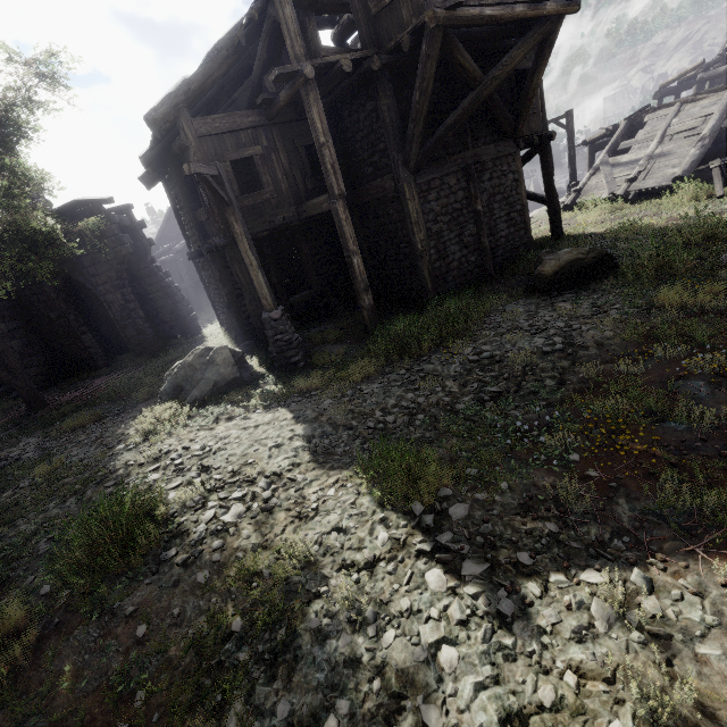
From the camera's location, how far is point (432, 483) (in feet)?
15.3

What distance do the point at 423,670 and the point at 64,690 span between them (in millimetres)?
3223

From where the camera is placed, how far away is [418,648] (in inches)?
122

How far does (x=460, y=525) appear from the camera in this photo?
4.08m

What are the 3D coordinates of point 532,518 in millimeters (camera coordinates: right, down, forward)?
(1793, 1648, 3863)

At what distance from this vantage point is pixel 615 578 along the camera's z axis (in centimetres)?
305

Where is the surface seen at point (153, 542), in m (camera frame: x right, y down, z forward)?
(-2.44, 2.08, 4.23)

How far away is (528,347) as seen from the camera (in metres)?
7.38

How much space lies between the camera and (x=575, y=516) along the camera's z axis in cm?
378

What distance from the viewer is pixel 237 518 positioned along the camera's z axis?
4.77 meters

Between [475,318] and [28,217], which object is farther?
[28,217]

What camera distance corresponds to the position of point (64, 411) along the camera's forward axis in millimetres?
11016

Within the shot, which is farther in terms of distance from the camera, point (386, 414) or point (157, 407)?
point (157, 407)

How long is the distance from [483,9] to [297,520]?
36.3 ft

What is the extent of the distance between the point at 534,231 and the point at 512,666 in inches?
700

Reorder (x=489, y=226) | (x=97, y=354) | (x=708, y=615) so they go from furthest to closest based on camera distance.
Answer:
(x=97, y=354) → (x=489, y=226) → (x=708, y=615)

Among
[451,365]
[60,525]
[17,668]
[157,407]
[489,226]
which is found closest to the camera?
[17,668]

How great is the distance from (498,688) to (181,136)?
40.6 feet

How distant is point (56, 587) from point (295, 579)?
2904 millimetres

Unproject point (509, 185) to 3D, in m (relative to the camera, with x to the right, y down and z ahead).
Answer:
(5.02, -6.11, 12.49)

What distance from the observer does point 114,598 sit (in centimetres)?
386

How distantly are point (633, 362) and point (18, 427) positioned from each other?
51.6 feet

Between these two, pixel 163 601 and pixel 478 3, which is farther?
pixel 478 3
